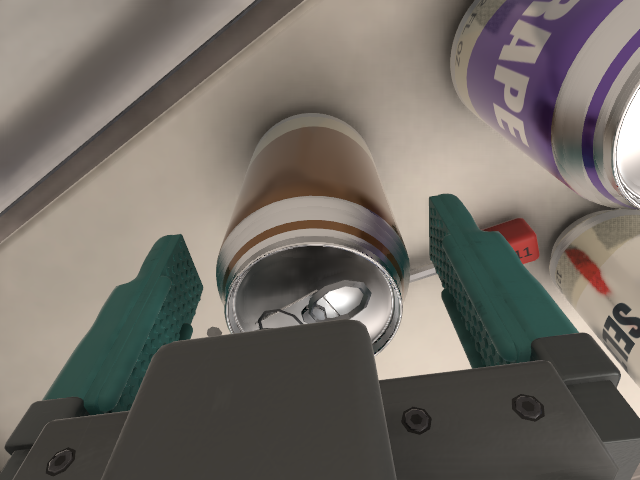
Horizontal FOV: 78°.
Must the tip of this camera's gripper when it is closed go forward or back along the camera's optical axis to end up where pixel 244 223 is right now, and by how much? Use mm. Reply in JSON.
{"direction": "back", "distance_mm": 38}

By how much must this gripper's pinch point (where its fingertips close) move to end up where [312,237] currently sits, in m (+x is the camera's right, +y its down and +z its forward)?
(0.002, -0.003, -0.049)

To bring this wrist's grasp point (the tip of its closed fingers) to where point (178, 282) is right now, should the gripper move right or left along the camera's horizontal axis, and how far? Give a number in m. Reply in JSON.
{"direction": "left", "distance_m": 0.047}

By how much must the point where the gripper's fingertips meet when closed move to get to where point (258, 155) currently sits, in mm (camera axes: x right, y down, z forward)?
(-22, -39, 15)

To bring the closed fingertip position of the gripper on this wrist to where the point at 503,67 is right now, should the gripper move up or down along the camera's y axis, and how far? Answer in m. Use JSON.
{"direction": "up", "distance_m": 0.060}

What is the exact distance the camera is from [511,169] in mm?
228

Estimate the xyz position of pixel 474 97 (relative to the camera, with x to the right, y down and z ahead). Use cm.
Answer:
(6.4, -5.9, 16.4)

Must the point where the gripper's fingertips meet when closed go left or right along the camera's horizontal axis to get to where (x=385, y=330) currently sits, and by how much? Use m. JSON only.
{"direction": "right", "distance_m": 0.026}

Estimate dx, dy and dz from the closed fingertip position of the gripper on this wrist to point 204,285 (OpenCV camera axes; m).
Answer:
(-0.074, 0.029, 0.111)

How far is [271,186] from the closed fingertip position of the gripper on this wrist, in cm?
3.6

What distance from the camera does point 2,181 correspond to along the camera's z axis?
0.503 meters

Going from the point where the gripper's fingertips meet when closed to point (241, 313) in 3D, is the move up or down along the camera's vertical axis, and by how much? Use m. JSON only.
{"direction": "down", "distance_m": 0.021}

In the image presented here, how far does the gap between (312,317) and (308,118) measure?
4.11 inches

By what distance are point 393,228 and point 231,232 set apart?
5.1 cm

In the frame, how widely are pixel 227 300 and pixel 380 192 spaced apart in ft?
0.220

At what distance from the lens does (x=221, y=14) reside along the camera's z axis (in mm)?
610

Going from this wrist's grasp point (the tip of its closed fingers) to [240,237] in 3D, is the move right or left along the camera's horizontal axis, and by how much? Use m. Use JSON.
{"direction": "left", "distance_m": 0.020}

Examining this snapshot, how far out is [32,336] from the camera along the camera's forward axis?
291mm

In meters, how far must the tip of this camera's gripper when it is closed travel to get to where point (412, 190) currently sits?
0.101

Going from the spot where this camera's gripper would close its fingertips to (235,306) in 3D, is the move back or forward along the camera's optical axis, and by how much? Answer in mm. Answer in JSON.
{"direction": "back", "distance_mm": 35}
